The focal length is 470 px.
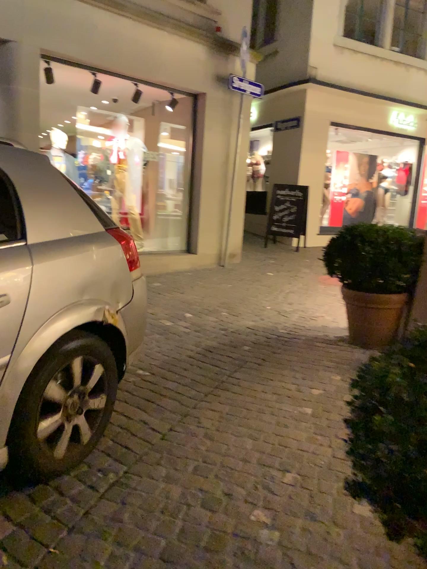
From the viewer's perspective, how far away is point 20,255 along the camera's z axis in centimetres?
175

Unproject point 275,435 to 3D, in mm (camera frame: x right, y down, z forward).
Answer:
(328, 817, 2447)

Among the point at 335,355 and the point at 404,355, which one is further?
the point at 335,355

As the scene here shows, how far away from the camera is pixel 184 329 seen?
420cm

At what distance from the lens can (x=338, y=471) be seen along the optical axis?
213 cm

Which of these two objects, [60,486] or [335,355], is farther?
[335,355]

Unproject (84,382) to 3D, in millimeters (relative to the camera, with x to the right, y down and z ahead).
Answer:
(-576, 468, 2119)

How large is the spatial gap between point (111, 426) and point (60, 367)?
2.19ft

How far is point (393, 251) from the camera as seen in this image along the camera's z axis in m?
3.61

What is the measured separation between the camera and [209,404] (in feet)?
9.14

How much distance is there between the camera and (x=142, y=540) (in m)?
1.70

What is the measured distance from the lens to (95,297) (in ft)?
6.87

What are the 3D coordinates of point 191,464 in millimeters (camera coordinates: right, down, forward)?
(-98, 858, 2170)

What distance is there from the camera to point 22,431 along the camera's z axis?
1.75m

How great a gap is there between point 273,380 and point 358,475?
2261 millimetres

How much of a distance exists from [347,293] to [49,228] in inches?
101

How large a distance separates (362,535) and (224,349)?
2.08m

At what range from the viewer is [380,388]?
0.95m

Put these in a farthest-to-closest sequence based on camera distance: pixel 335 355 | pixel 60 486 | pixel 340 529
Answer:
pixel 335 355 > pixel 60 486 > pixel 340 529

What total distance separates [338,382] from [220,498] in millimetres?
1459

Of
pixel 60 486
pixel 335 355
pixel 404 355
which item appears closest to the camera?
pixel 404 355

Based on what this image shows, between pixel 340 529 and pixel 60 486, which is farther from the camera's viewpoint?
pixel 60 486

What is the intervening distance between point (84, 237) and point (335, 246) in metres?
2.30
